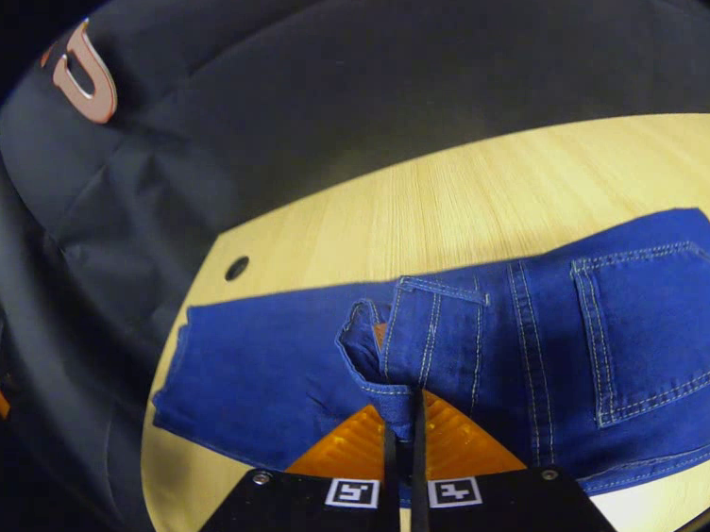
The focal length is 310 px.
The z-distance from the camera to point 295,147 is 40.1 centimetres.
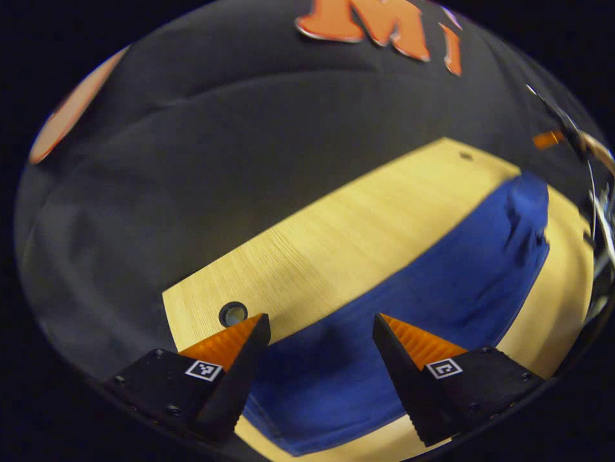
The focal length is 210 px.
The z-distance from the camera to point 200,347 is 9.2 centimetres.
